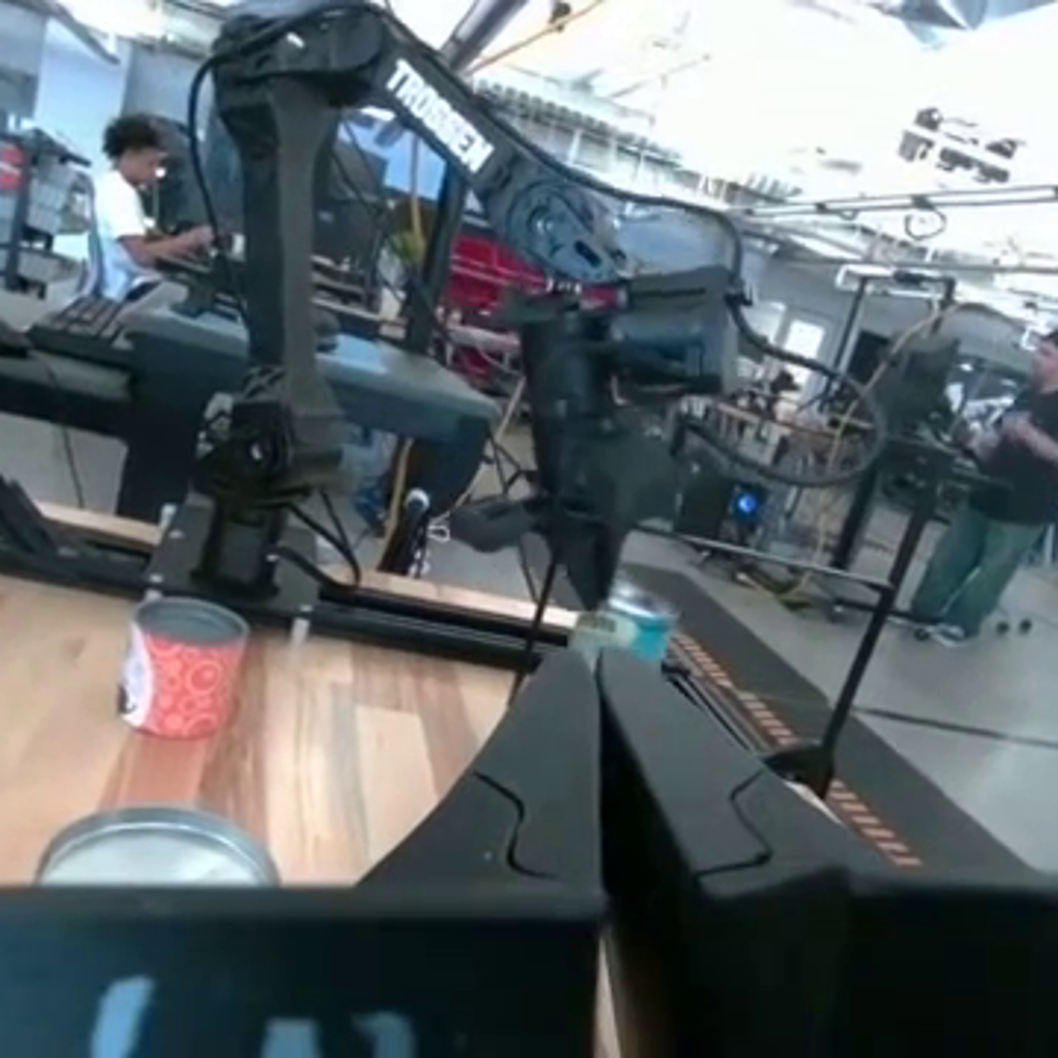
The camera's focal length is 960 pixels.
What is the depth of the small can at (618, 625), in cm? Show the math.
Physical size ≈ 6.0 cm
Opposite edges: (591, 612), (665, 649)
Size in pixels = √((665 − 591)² + (649 − 612)²) = 83 px
Distance = focal length × physical size / size in pixels = 960 × 6.0 / 83 = 69.4 cm
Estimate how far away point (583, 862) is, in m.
0.062
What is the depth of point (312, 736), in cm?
57.8
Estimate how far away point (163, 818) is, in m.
0.299
